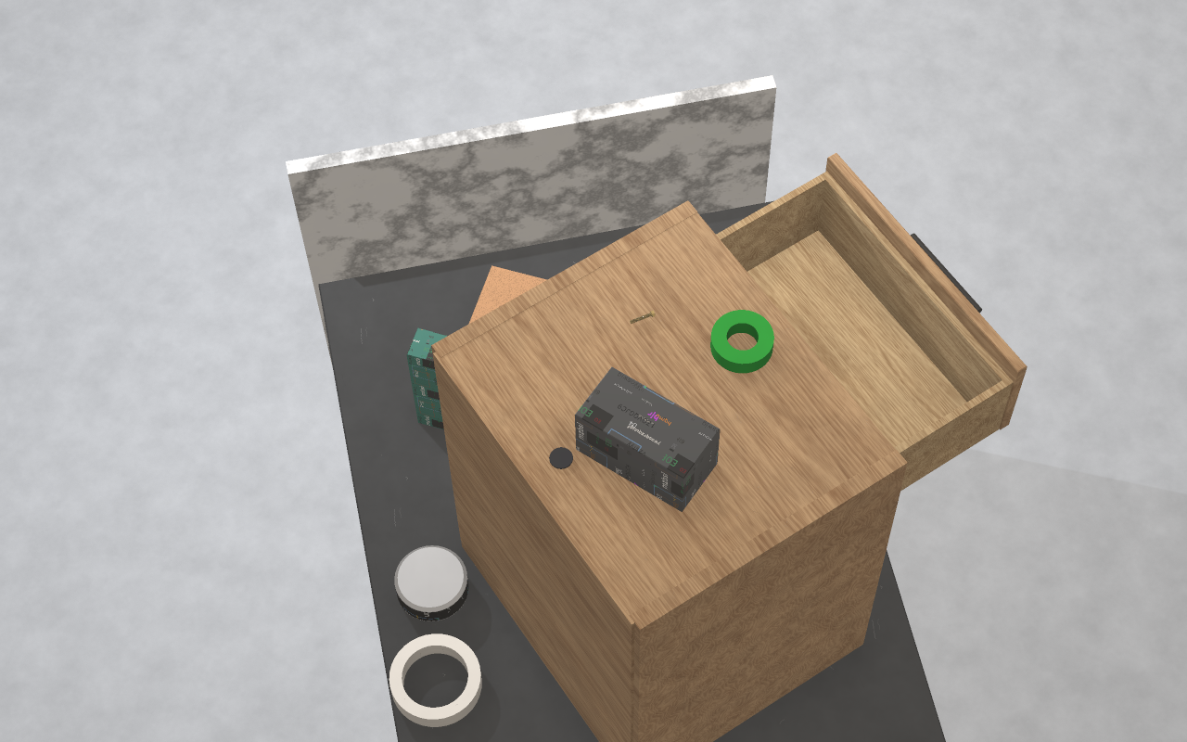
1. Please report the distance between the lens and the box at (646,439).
Approximately 2.05 metres
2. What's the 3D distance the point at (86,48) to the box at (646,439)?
Approximately 2.16 metres
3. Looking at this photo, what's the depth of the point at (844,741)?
Approximately 2.45 metres
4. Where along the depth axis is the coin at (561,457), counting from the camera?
Approximately 2.12 metres
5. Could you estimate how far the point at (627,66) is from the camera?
Approximately 3.84 metres
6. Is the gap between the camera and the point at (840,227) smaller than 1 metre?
Nope
